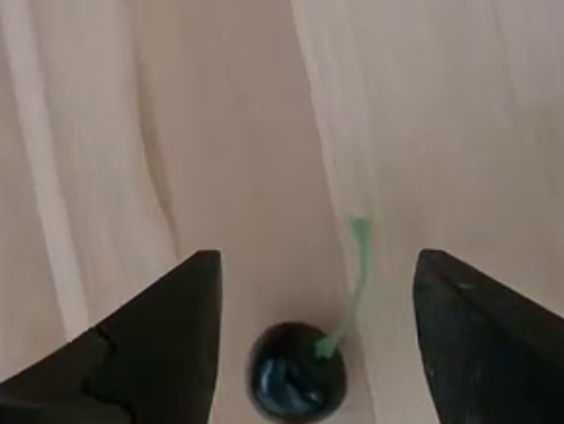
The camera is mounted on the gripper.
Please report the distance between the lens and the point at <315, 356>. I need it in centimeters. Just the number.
15.8
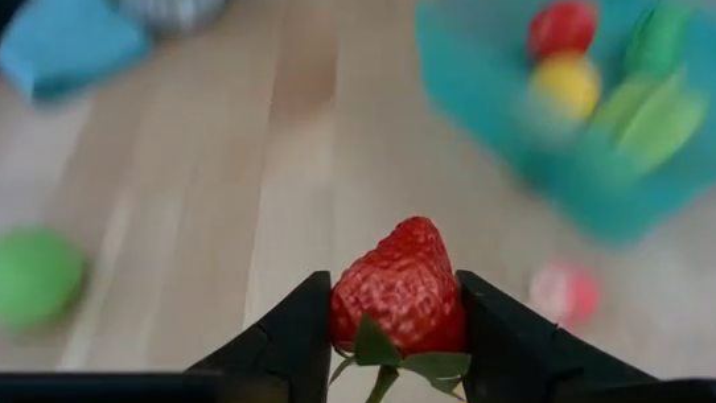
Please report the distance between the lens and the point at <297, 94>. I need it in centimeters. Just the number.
31.9
